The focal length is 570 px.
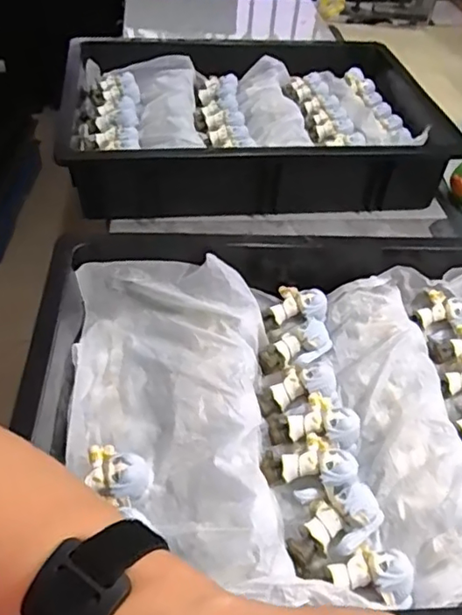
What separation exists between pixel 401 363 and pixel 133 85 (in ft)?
1.864

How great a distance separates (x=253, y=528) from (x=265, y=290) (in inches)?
8.36

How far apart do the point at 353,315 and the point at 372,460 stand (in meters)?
0.125

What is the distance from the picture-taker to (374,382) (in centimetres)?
42.1

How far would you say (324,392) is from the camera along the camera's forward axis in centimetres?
41.7

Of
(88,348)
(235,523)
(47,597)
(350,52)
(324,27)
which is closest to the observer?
(47,597)

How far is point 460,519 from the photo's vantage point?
1.155 ft

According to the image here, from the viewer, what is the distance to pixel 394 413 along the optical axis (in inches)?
16.00

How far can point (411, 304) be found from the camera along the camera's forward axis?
50.7cm

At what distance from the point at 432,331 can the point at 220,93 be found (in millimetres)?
441

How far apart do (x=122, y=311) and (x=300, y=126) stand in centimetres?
34.4

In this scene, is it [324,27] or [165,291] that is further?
[324,27]

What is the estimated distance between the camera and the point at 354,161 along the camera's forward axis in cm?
58.8

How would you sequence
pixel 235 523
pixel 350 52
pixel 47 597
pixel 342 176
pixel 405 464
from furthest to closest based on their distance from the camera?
pixel 350 52, pixel 342 176, pixel 405 464, pixel 235 523, pixel 47 597

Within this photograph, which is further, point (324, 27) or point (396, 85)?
point (324, 27)

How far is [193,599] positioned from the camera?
21.0 cm

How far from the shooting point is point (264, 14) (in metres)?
2.016

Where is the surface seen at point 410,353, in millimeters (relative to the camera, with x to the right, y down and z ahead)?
(134, 34, 428)

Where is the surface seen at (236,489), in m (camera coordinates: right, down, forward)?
(0.003, 0.109, 0.347)

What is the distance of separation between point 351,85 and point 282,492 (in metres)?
0.589

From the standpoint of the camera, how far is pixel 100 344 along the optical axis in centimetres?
46.3

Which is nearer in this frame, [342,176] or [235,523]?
[235,523]

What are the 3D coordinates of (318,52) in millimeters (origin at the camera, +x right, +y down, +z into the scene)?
(127, -367, 810)
